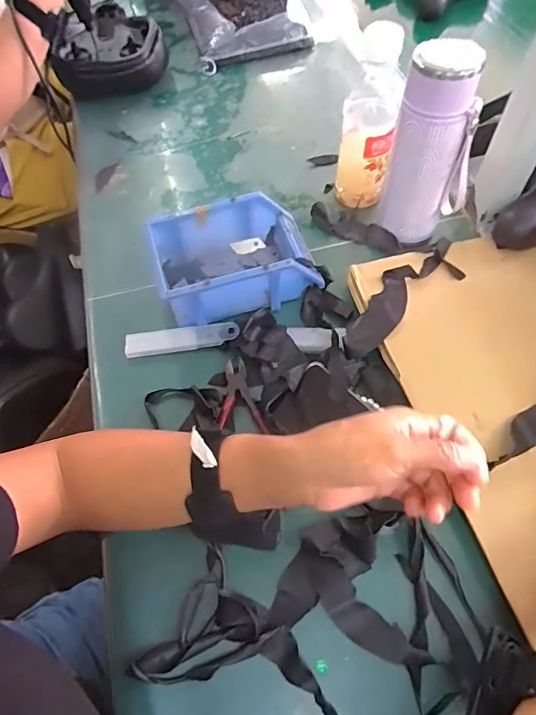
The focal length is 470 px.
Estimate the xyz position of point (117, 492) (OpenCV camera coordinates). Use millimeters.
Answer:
(-113, 102, 354)

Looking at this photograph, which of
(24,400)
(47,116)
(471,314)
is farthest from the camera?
(47,116)

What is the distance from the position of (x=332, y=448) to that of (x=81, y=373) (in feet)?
1.800

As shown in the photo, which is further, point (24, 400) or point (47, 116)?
point (47, 116)

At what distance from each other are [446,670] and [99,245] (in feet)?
1.905

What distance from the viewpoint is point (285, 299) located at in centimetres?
54.9

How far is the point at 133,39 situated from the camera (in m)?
0.778

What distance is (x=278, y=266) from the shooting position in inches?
19.32

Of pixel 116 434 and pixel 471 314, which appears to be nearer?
pixel 116 434

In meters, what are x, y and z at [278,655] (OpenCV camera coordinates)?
(0.008, 0.239, 0.377)

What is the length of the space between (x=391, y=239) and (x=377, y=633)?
439mm

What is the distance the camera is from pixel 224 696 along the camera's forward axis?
546 millimetres

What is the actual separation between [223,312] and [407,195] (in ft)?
0.826

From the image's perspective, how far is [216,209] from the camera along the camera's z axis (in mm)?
549

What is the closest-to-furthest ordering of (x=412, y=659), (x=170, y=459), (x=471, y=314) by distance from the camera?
(x=170, y=459) → (x=412, y=659) → (x=471, y=314)

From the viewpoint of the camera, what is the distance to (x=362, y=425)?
31.0 cm

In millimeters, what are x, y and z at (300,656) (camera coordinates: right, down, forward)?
(26, 238, 374)

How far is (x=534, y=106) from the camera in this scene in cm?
47.2

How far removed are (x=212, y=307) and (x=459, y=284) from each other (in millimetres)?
284

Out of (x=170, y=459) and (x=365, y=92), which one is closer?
(x=170, y=459)

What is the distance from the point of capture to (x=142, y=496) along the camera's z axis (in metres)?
0.351

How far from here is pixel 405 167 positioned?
20.50 inches

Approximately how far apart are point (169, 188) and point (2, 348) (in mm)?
398
